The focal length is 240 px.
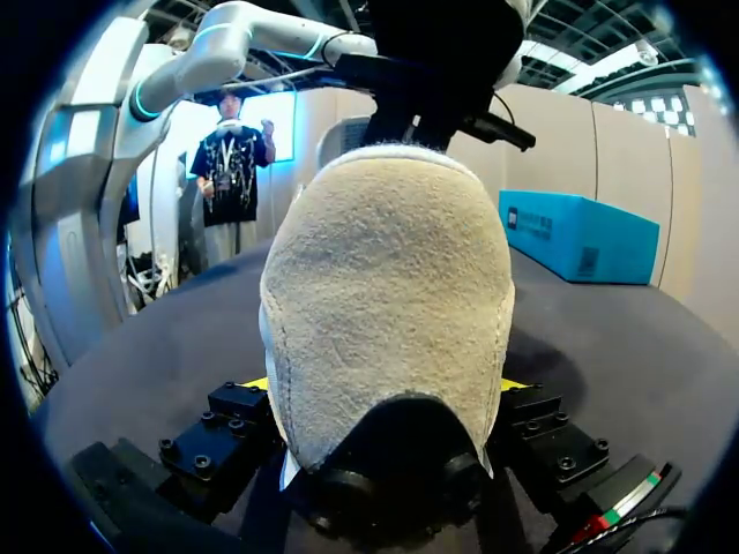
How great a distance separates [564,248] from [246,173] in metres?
1.545

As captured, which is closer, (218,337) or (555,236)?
(218,337)

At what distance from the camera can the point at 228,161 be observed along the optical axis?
1.061m

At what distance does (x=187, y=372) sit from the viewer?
13.4 cm

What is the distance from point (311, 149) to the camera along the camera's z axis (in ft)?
5.654

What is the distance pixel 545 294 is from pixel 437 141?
10.42 inches

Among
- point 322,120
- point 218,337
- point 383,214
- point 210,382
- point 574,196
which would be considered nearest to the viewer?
point 383,214

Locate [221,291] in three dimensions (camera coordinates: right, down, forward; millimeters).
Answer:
(-227, 10, 281)

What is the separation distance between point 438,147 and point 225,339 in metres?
0.222

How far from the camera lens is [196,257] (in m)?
2.056

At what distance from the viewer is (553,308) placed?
0.236 meters

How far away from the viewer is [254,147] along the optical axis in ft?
3.754

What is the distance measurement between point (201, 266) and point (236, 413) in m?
2.746

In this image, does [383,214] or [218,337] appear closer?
[383,214]

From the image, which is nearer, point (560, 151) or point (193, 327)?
point (193, 327)

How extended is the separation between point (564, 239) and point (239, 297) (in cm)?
49.6

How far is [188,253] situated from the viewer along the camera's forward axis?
6.997 ft

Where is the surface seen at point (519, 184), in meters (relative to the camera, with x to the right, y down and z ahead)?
(1.008, -0.755, 1.528)

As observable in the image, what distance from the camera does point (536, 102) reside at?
46.77 inches

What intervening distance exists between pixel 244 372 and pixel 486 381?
16.2 cm

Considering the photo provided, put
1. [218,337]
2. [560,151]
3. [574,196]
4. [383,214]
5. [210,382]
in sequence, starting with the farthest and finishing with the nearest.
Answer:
1. [560,151]
2. [574,196]
3. [218,337]
4. [210,382]
5. [383,214]

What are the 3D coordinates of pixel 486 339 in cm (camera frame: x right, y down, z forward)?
(2.7, 1.5, 6.1)

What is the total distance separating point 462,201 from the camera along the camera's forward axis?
5.8cm
